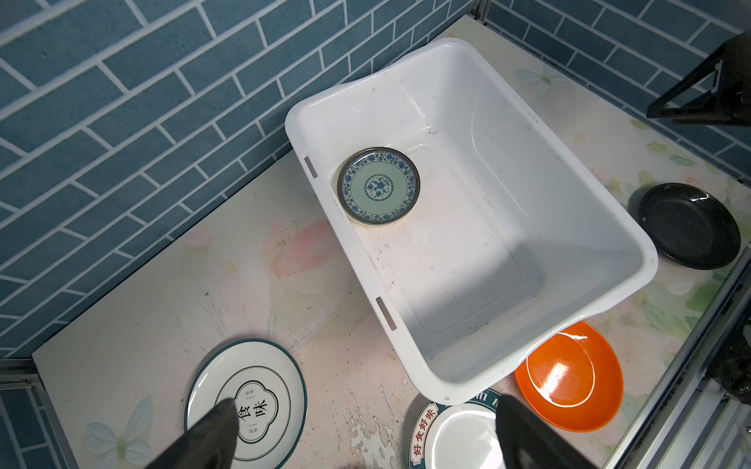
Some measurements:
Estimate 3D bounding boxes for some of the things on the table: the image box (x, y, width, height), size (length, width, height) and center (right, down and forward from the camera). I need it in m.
1. white plastic bin: [286, 39, 371, 365], [0.416, 0.314, 0.149], [0.093, -0.033, 0.416] m

